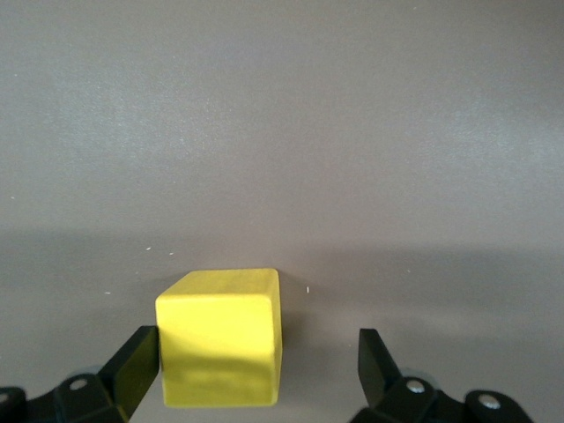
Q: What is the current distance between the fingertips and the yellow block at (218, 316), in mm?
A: 34mm
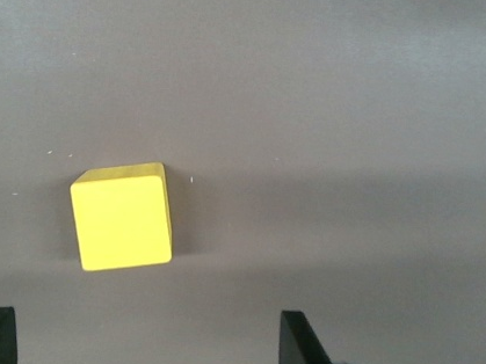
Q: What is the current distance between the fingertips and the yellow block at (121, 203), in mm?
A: 85mm
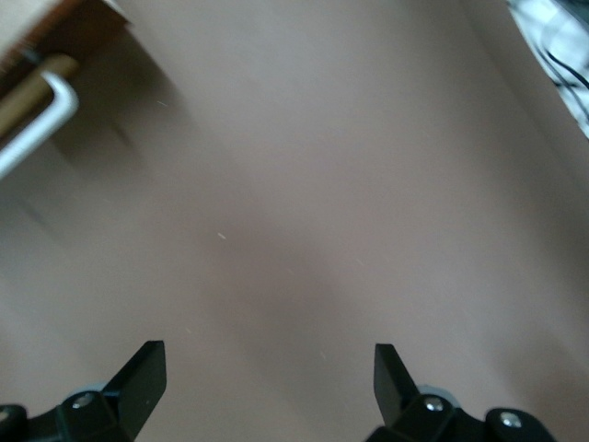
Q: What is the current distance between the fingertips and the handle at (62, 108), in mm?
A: 305mm
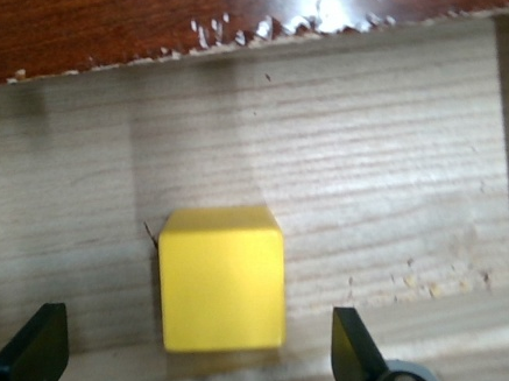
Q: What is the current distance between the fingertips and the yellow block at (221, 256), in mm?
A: 23mm
